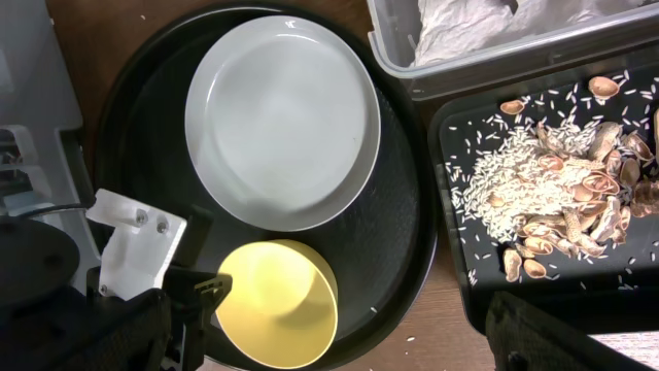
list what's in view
A white plate and a yellow bowl on a black tray, another black tray with rice and nut shells, a grey bin with white crumpled material, and parts of the gripper.

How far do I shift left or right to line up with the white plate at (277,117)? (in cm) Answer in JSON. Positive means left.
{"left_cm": 4.8}

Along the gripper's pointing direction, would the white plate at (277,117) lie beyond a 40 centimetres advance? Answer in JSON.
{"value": false}

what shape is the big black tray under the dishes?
It's round.

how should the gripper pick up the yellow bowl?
Pinch it gently by the rim.

